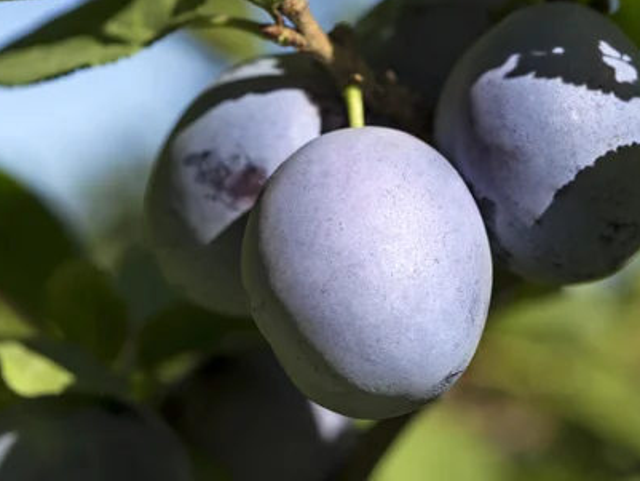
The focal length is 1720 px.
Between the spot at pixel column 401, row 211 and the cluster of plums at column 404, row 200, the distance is 0.2 cm.
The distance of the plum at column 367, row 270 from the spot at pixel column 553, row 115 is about 4.3 cm.
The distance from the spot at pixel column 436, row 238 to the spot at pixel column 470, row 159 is 2.6 cm.
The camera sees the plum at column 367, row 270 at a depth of 25.3 cm.
